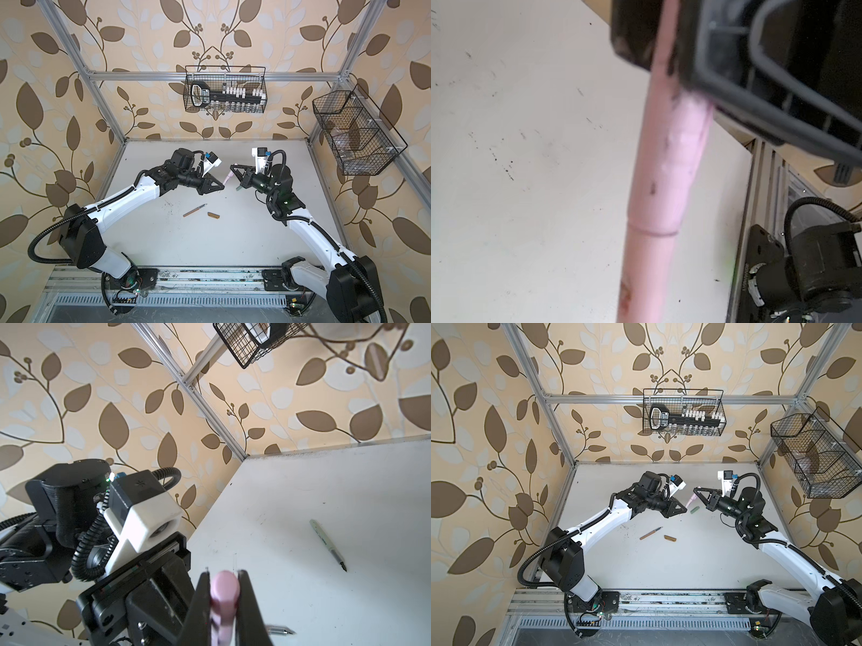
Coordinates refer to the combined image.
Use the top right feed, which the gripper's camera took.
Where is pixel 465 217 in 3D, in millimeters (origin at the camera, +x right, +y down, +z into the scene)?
(-172, 50, 293)

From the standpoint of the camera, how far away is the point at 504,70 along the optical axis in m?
0.406

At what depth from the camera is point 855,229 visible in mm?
377

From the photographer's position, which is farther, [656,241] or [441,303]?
[441,303]

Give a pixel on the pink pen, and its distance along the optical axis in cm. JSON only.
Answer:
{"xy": [638, 303], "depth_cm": 7.3}

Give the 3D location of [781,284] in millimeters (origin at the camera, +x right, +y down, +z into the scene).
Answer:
(172, 149, 413)

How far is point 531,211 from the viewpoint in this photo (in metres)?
0.333

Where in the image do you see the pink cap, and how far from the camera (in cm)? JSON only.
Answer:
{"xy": [671, 146], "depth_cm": 6.7}

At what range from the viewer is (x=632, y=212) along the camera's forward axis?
2.85 inches

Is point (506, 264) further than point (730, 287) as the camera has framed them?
No

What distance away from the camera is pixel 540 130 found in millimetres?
392

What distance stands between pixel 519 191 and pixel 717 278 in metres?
0.278

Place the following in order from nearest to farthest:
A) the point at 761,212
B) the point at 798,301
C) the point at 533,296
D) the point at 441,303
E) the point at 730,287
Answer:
1. the point at 441,303
2. the point at 533,296
3. the point at 798,301
4. the point at 730,287
5. the point at 761,212

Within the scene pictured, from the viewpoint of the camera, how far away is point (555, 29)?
0.495m

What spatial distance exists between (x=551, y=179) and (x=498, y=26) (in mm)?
217

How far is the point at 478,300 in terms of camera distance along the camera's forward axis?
26.5 cm

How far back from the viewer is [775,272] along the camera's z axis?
16.70 inches

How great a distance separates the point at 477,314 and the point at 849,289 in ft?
1.253

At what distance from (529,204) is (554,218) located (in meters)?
0.030
